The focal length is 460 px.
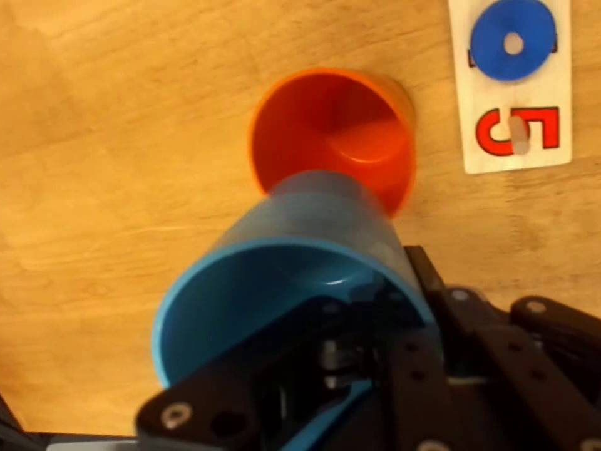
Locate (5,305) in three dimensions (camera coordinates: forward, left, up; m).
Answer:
(0.492, 0.304, -0.084)

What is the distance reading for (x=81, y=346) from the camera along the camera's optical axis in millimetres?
478

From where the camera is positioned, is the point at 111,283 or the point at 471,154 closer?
the point at 471,154

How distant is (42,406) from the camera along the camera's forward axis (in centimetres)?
54.7

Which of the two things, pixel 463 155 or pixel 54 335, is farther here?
pixel 54 335

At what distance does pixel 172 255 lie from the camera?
385 millimetres

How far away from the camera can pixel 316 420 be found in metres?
0.11

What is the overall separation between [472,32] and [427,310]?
0.17 metres

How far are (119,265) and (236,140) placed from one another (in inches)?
6.87

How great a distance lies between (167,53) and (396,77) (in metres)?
0.15

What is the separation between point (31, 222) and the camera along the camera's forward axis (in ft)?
1.41

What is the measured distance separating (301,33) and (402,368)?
23.4cm

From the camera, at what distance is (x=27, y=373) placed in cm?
52.9

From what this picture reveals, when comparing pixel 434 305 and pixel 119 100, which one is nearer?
pixel 434 305

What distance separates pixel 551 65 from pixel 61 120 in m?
0.34

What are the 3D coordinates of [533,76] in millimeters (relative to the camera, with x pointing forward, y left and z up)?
(228, -118, 76)

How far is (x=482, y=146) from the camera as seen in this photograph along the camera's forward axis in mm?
251

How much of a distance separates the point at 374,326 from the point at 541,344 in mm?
41

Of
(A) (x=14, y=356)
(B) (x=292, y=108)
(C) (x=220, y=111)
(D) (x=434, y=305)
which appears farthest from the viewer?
(A) (x=14, y=356)

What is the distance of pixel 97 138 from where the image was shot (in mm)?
363

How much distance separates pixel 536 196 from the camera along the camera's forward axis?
0.861ft

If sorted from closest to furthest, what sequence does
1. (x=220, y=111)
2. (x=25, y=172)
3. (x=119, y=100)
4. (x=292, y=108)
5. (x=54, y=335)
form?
(x=292, y=108) → (x=220, y=111) → (x=119, y=100) → (x=25, y=172) → (x=54, y=335)

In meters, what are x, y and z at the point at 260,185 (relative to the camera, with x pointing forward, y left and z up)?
(0.238, 0.021, 0.020)
